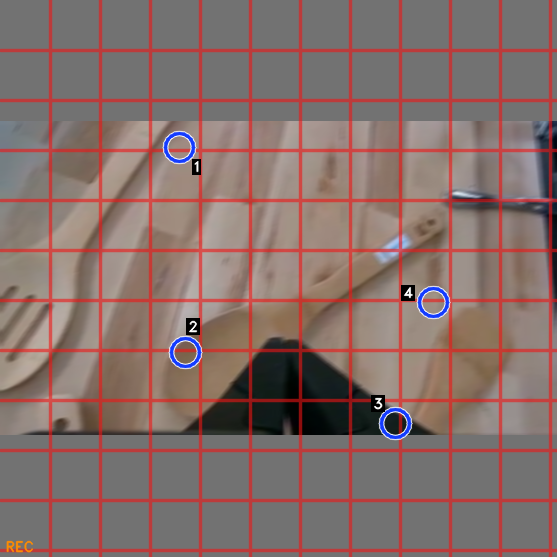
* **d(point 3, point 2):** 202 mm
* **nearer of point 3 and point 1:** point 3
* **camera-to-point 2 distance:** 244 mm
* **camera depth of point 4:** 343 mm
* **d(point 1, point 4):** 262 mm
